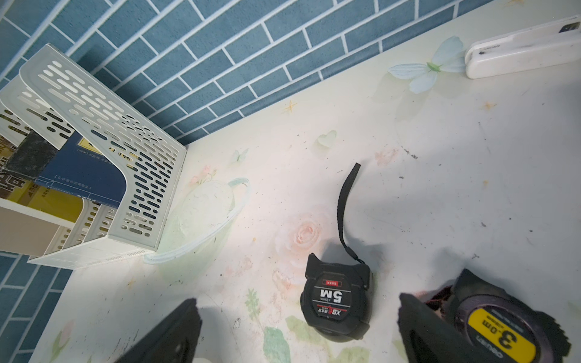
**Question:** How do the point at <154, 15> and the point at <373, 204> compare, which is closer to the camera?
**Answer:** the point at <373, 204>

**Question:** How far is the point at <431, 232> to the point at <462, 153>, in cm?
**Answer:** 10.2cm

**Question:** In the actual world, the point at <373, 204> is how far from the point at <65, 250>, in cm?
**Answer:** 57.6cm

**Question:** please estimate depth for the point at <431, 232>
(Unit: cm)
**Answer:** 22.4cm

